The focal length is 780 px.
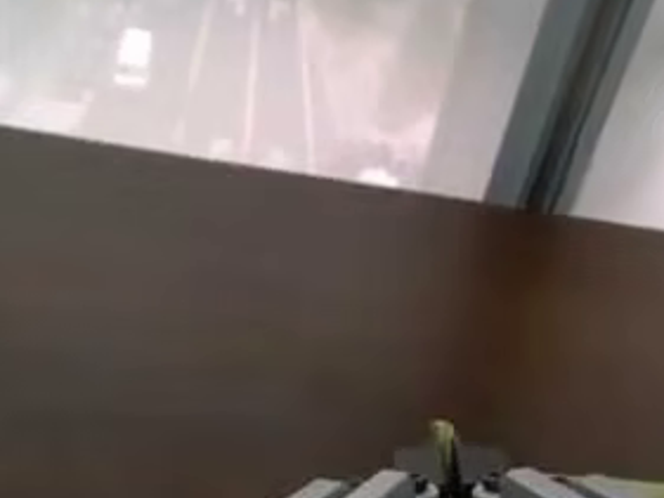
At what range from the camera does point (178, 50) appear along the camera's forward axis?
0.743m

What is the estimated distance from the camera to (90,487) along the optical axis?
29.6cm

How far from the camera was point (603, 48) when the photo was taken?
750 millimetres

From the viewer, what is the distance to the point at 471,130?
2.620 feet

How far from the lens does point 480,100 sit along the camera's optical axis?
785mm

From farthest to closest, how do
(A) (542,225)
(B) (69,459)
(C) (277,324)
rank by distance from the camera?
1. (A) (542,225)
2. (C) (277,324)
3. (B) (69,459)

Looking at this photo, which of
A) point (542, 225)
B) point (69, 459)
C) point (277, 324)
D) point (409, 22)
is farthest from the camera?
point (409, 22)

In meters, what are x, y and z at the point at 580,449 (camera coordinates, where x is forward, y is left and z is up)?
(0.339, -0.112, -0.091)

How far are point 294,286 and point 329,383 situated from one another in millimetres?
66

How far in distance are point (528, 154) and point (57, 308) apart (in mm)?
524

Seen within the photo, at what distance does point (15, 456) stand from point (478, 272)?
0.808ft

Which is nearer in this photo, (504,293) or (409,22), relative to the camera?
(504,293)

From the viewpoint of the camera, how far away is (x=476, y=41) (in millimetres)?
752

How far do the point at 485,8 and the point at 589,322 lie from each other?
0.421m

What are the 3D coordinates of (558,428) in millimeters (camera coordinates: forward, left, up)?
(346, -105, -83)

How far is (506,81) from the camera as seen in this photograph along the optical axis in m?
0.778

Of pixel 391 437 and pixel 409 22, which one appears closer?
pixel 391 437

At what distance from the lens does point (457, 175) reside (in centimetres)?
83.0

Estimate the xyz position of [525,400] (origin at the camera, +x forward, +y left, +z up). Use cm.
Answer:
(35.9, -9.2, -7.2)

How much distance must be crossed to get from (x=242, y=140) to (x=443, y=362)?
0.477m

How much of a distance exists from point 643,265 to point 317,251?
0.662 feet

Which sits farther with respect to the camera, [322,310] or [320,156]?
[320,156]

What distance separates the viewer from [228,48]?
743mm
